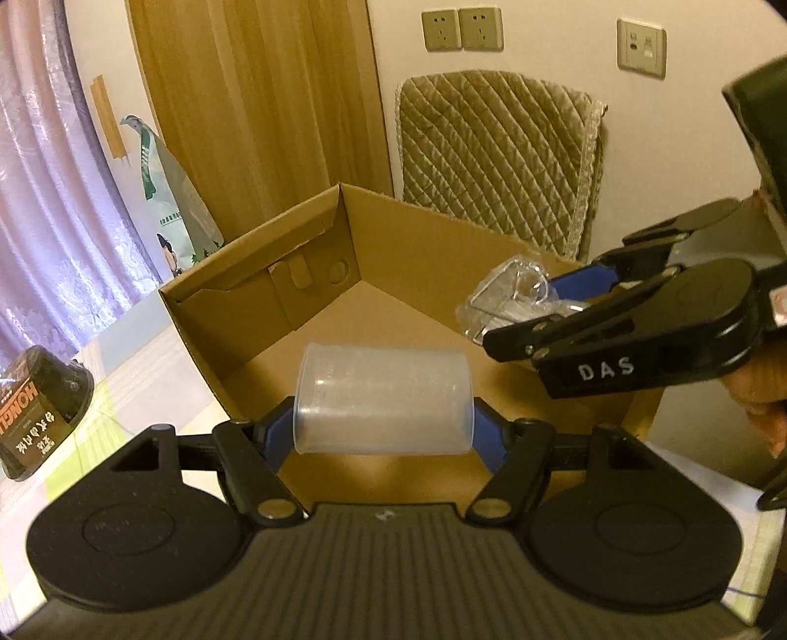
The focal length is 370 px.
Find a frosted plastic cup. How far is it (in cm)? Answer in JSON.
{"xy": [367, 400], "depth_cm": 13.6}
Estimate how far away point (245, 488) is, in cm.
6.5
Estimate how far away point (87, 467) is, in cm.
28.2
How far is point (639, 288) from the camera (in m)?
0.114
